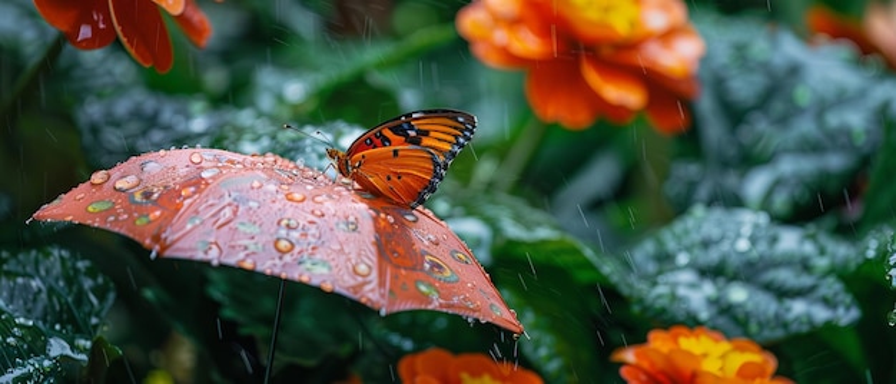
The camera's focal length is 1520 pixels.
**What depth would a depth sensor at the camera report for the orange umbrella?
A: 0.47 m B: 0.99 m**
A

